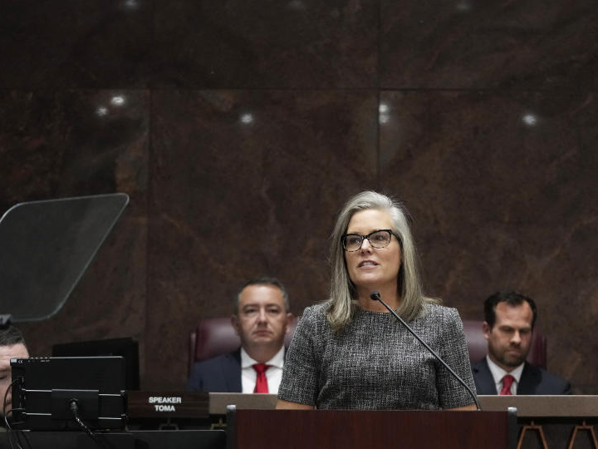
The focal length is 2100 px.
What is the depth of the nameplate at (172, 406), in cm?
744.9
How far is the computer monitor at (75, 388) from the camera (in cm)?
499.2
